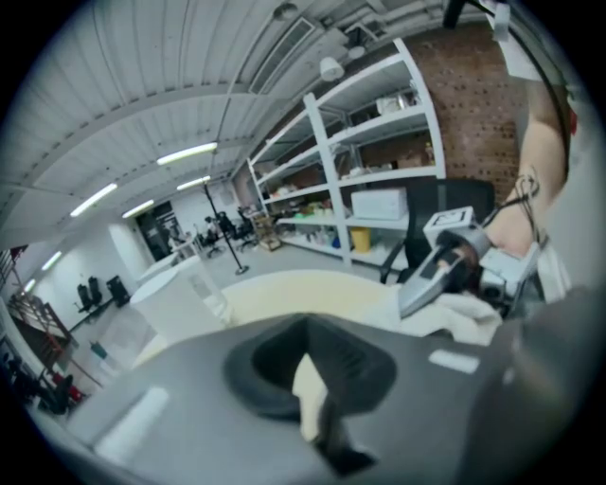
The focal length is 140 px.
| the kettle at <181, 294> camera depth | 0.24 meters |
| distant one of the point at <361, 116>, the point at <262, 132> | the point at <262, 132> |
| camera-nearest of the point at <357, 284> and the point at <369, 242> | the point at <357, 284> |
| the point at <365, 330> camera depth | 0.07 meters |
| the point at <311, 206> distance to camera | 2.23 meters |
